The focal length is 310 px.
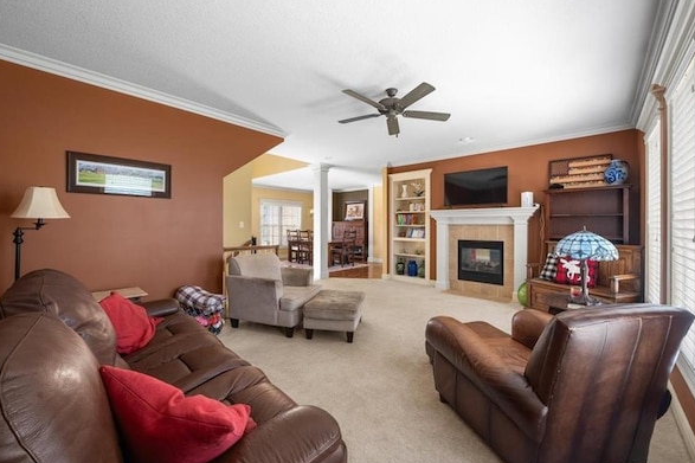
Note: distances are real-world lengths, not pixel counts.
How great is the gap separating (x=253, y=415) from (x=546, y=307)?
13.0 feet

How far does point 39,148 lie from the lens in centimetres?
257

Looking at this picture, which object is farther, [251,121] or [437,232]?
[437,232]

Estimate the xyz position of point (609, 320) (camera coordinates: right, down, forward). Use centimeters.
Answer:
(100, 34, 121)

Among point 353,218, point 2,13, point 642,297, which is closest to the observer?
point 2,13

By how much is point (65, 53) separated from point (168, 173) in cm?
120

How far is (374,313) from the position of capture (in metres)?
4.12

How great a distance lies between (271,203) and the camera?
10266 millimetres

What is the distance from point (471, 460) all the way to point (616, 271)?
11.3 feet

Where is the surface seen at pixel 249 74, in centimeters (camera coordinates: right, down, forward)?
(-85, -137, 272)

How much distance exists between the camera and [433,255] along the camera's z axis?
19.6 feet

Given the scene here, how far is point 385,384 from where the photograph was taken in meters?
2.34

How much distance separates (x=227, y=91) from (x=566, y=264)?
14.3ft

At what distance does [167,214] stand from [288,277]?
1560 mm

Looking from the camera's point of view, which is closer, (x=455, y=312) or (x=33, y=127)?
(x=33, y=127)

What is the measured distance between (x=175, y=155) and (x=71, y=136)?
847 millimetres

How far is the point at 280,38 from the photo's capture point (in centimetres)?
220

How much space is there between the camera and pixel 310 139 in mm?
4685

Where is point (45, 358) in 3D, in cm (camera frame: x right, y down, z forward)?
(-68, 28, 71)

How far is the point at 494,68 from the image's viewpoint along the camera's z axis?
102 inches

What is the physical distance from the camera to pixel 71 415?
2.23 feet

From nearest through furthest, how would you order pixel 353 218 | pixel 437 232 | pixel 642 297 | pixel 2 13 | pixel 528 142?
pixel 2 13 → pixel 642 297 → pixel 528 142 → pixel 437 232 → pixel 353 218

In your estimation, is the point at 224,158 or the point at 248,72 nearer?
the point at 248,72
